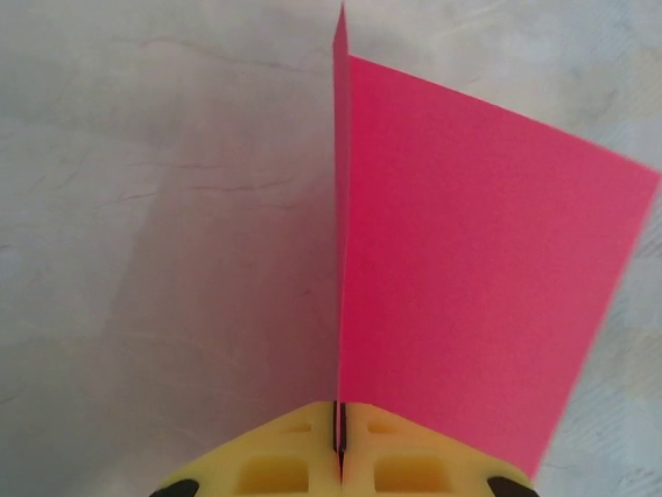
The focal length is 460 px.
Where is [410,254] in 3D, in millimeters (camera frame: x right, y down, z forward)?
(23, 2, 133)

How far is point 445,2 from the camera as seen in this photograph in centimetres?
17.3

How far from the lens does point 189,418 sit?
10.3 cm

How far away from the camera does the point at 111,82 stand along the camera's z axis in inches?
3.63

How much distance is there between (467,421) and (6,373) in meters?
0.120

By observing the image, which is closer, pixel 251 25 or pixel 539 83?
pixel 251 25

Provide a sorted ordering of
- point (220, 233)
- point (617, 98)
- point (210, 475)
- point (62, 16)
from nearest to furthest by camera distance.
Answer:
point (210, 475) → point (62, 16) → point (220, 233) → point (617, 98)

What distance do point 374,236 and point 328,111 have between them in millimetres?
38

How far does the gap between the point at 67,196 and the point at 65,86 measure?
21mm

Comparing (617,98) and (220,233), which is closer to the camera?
(220,233)

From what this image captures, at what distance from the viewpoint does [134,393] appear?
0.095 metres

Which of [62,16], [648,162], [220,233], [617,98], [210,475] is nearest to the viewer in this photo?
[210,475]

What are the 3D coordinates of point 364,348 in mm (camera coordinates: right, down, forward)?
(9, 28, 128)

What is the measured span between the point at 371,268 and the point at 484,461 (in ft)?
0.227

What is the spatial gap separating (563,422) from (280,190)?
22.6 centimetres

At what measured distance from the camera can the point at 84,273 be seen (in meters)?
0.089

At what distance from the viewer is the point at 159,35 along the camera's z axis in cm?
9.9

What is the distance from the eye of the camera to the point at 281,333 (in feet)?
0.396

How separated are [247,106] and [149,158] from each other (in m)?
0.029

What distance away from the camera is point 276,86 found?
0.120 meters

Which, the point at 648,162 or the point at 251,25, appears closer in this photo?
the point at 251,25

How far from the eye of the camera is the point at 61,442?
0.086 meters

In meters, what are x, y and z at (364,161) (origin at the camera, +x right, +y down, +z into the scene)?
(0.009, -0.025, 0.130)
